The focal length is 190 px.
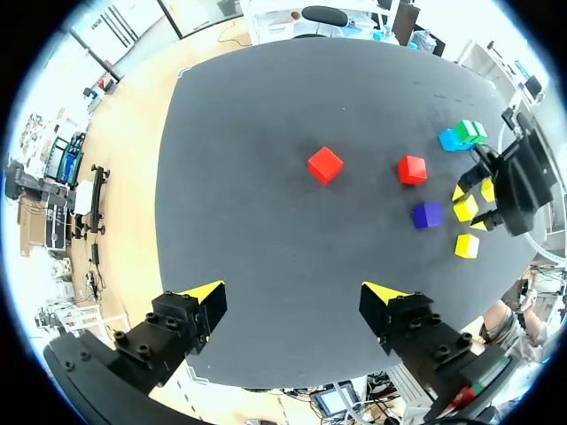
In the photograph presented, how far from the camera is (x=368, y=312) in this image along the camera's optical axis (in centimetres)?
9.0

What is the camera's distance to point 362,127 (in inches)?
9.58

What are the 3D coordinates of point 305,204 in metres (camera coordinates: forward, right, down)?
(0.233, 0.016, -0.016)

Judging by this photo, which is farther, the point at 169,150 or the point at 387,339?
the point at 169,150

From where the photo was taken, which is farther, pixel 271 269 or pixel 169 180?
pixel 169 180

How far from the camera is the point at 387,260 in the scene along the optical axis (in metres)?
0.214

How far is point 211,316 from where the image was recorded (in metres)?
0.083

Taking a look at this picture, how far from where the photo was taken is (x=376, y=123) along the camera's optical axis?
0.243 metres

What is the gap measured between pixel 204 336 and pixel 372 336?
224 millimetres

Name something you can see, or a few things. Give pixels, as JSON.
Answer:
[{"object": "blue cube", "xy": [453, 140]}, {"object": "green cube", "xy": [469, 130]}]

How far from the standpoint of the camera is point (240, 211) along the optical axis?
23.7cm

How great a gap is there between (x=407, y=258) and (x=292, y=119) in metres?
0.258

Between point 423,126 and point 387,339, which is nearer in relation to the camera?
point 387,339

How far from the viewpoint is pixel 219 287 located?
10.1 cm

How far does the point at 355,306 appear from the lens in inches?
8.22

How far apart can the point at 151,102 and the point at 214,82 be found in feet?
1.122

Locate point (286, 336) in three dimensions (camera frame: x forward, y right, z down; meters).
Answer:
(0.209, -0.008, 0.158)

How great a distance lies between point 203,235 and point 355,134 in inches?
10.25
